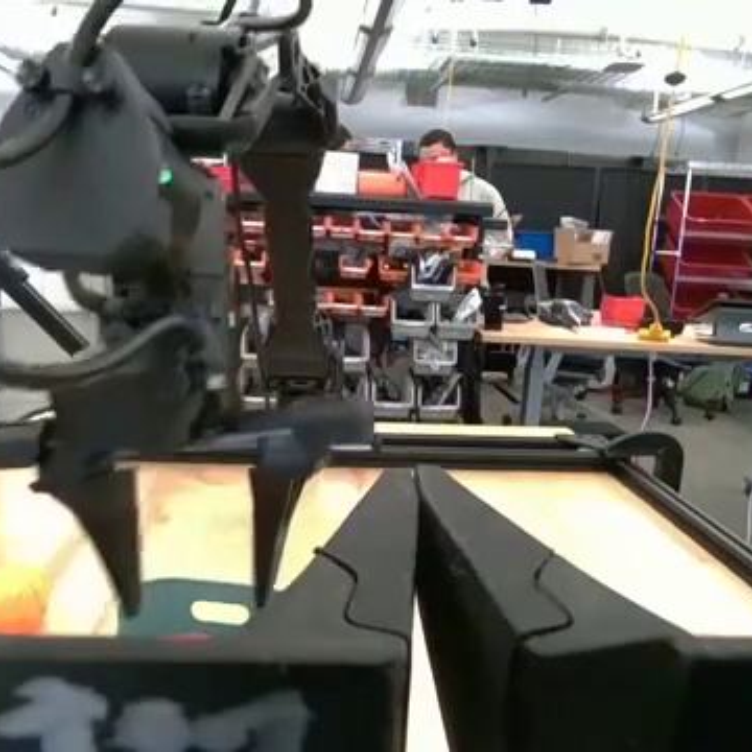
Q: How far left or right of the fingertips is the round orange toy fruit at pixel x=3, y=606 (inches)?
A: Left: 8.8 inches.
Q: Along the approach axis only, how far from the fingertips to the round orange toy fruit at pixel x=3, y=606 (inches)?
A: Approximately 9.6 inches.
